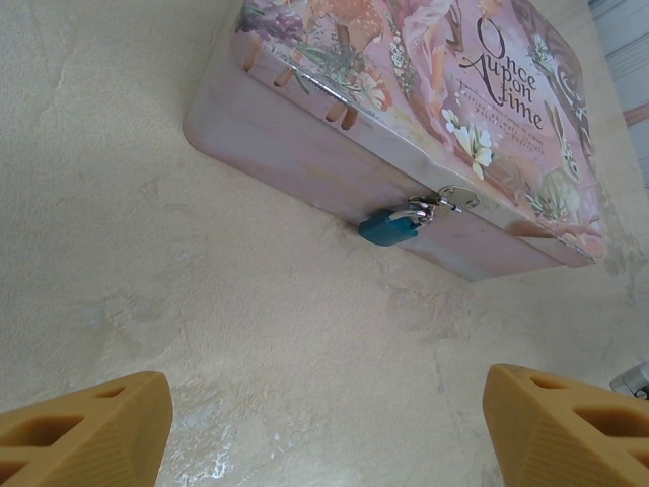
(1) How far is the tiny dark-blue padlock at (390, 228) located from the pink illustrated tin at (406, 102) in cm?
Solution: 7 cm.
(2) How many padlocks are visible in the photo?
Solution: There is one padlock.
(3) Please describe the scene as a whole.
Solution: A pink box decorated with flowers and animals sits on a worn, cream-coloured surface, with a small blue padlock hanging from its metal clasp. Two yellow-orange gripper fingers extend into view from the lower corners. Part of a silver-coloured object is visible at the right edge.
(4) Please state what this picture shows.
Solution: The picture shows a pink illustrated box fastened with a small blue padlock, resting on a pale, worn surface in front of a gripper with two yellow-orange fingers.
(5) Of the spot at (573, 212) and the pink illustrated tin at (406, 102), which one is farther from the camera?
Solution: The spot at (573, 212).
